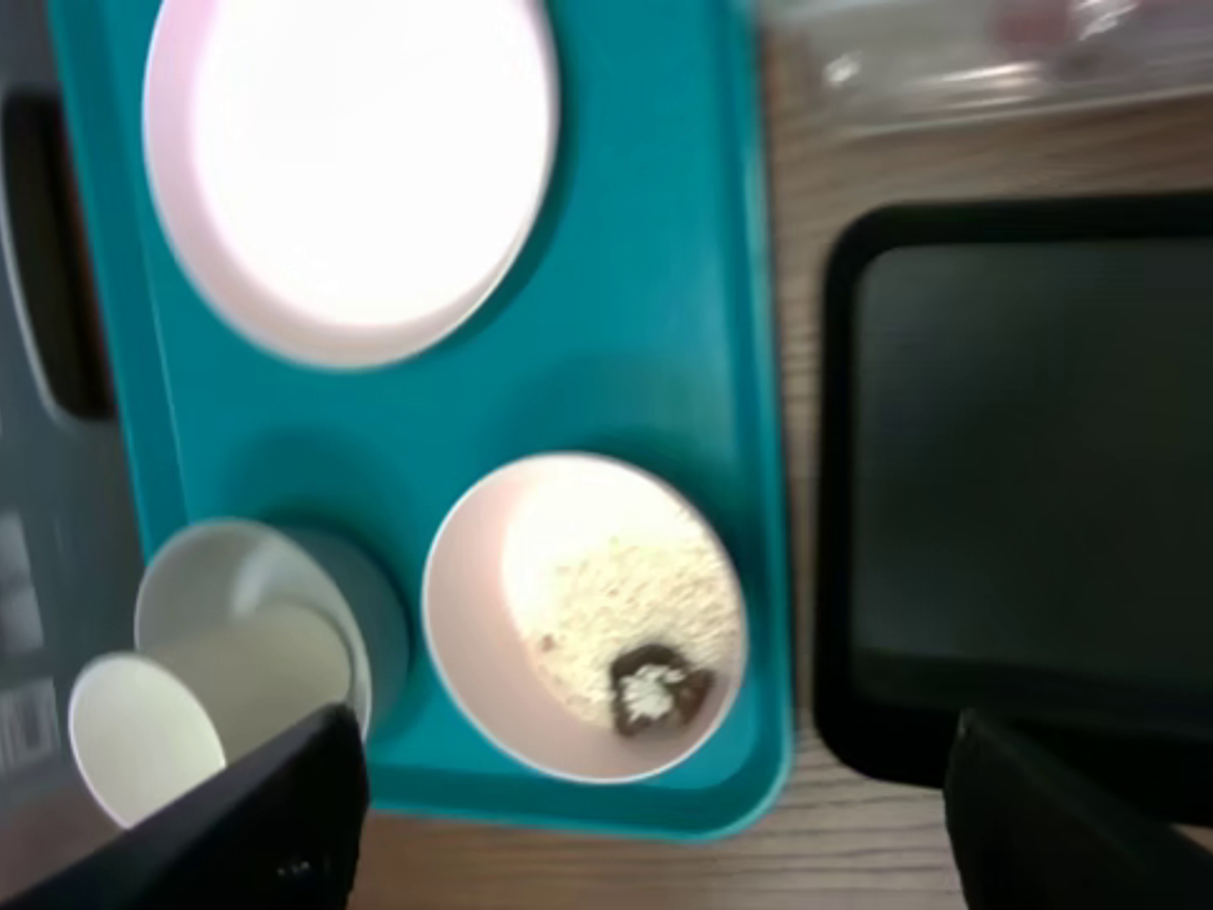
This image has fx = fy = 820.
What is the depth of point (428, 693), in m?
0.367
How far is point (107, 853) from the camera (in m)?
0.061
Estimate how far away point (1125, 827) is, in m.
0.065
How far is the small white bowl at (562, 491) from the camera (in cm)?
28.8
